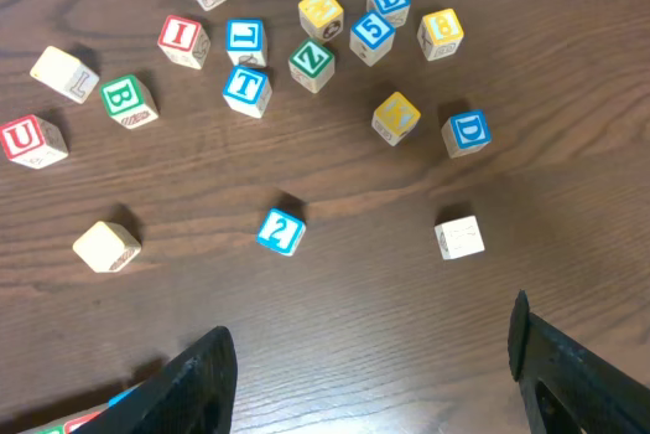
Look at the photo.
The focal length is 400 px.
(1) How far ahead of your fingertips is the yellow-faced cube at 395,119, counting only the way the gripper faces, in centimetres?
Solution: 27.5
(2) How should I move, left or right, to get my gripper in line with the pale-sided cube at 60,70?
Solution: left
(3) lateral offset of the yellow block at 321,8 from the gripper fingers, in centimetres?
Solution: 4.1 left
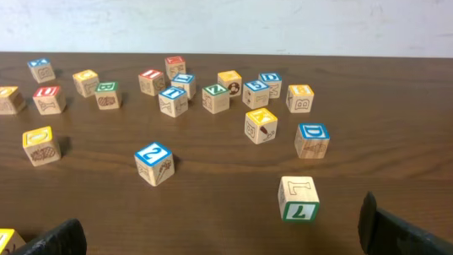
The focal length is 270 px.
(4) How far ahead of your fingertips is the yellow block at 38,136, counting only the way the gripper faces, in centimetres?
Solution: 21.1
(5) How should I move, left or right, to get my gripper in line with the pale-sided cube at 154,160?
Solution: left
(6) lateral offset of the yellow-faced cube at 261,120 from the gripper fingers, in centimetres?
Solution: 5.1 right
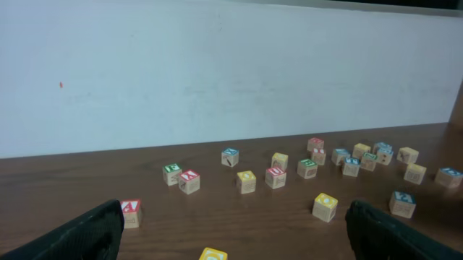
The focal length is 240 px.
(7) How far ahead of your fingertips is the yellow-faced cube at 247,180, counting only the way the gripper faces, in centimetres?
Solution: 28.2
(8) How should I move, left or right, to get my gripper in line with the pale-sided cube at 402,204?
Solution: right
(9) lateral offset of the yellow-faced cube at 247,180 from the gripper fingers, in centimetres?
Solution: 2.5 right
